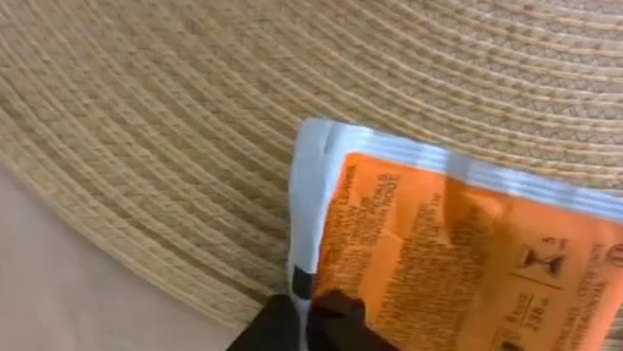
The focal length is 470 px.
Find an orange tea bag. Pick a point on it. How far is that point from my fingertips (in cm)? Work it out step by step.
Where the fingertips would meet: pixel (307, 320), depth ≈ 10.9 cm
Orange tea bag: pixel (488, 256), depth ≈ 10.1 cm
Forward = object depth - fingertip depth = 10.1 - 10.9 = -0.8 cm
Right of the fingertips ≈ 3.8 cm
Down from the fingertips ≈ -1.5 cm
Straight-line distance = sqrt(forward^2 + right^2 + down^2) = sqrt((-0.8)^2 + 3.8^2 + (-1.5)^2) = 4.2 cm
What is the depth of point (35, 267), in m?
0.110
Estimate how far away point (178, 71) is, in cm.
10.0
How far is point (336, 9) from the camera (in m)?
0.097
